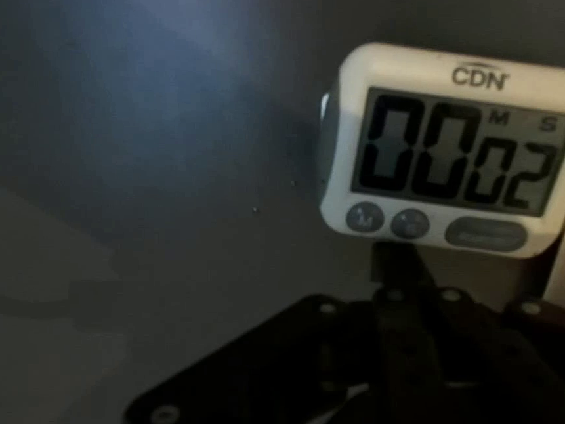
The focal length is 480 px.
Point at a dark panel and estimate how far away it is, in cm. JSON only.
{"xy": [176, 203], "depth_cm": 19.0}
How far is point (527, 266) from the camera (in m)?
0.188
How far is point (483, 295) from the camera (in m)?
0.196
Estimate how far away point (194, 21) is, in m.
0.161
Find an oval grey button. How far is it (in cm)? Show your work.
Location: (485, 234)
Edge pixels: (447, 229), (526, 240)
Apparent span = sqrt((526 - 447)^2 + (240 - 229)^2) = 80 px
True span: about 2.6 cm
Depth = focal length * true span / apparent span = 480 * 2.6 / 80 = 15.6 cm
